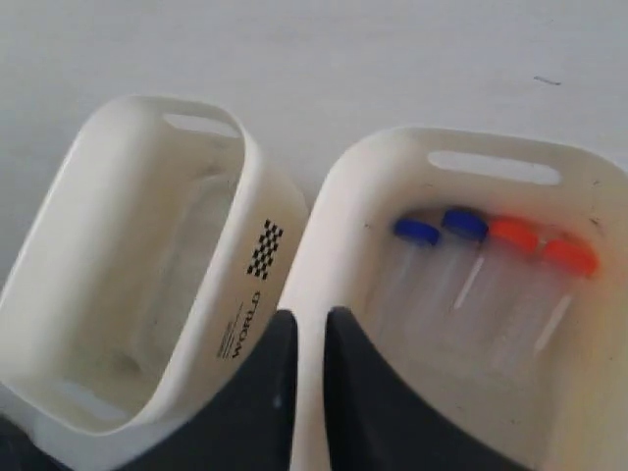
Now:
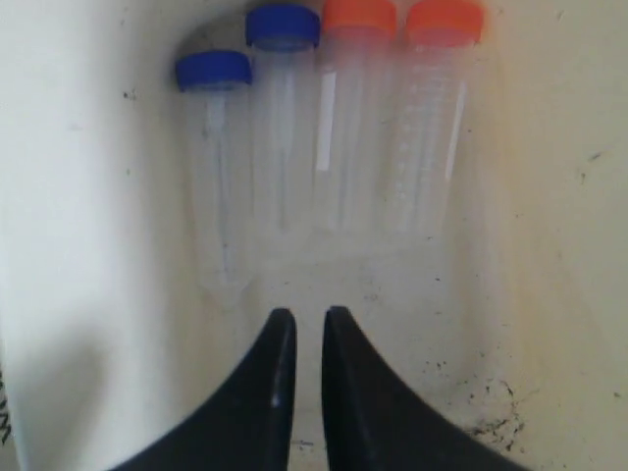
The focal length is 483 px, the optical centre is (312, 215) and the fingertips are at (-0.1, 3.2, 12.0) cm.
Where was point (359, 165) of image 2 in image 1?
[479, 315]
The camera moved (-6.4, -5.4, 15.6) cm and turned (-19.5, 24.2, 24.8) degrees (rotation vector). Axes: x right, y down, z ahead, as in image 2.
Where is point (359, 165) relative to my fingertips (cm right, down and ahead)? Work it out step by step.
Same point in image 1: (479, 315)
Lens distortion: small
With the camera's turn undone = (479, 315) rotated by (19.5, -24.2, -24.8) degrees = (263, 118)
Parallax in x = 263 − 359 = -96 px
Pixels from centre = 263 − 312 = -49 px
Depth = (focal length × move right − pixels from centre × move ahead) / parallax = (483 × (-6.4) − (-49) × 15.6) / (-96) = (-3091.2 − (-764.4)) / (-96) = -2326.8 / (-96) = 24.2 cm
Right of the camera = (x − centre x) × depth / focal length = (359 − 312) × 24.2 / 483 = 2.4 cm
Down from the camera = (y − centre y) × depth / focal length = (165 − 215) × 24.2 / 483 = -2.5 cm
Offset = (right, down, depth) − fingertips = (2.4, -2.5, 24.2) − (-0.1, 3.2, 12.0) = (2.5, -5.7, 12.2) cm
Would the fingertips close on that exact spot? no
